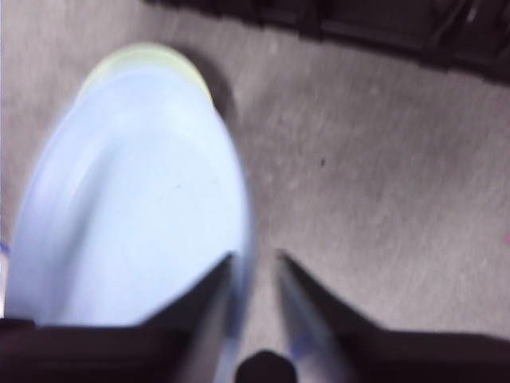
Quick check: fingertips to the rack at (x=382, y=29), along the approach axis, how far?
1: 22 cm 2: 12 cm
1
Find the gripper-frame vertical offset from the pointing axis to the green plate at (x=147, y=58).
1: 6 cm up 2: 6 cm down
1
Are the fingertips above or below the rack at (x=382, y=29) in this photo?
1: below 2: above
1
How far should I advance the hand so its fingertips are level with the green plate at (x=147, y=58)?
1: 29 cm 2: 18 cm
1
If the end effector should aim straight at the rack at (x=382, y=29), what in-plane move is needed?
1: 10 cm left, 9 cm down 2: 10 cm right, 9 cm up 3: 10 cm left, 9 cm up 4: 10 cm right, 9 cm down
2
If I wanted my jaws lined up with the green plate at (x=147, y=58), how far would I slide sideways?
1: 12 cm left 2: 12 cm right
1
